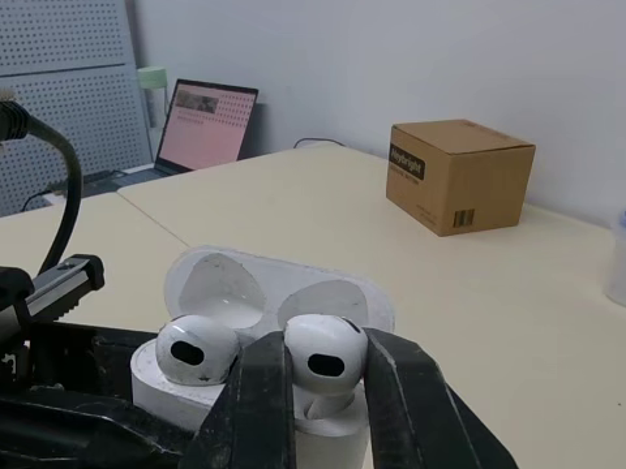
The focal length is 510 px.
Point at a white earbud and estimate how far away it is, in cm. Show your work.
Pixel: (326, 345)
Opposite edges: (322, 316), (338, 411)
Apparent size = √((338 − 322)² + (411 − 316)²) = 96 px
Actual size ≈ 1.9 cm
Depth = focal length × actual size ÷ apparent size = 510 × 1.9 ÷ 96 = 10.1 cm
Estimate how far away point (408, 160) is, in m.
0.599
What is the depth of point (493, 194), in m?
0.548
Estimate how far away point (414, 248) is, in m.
0.537
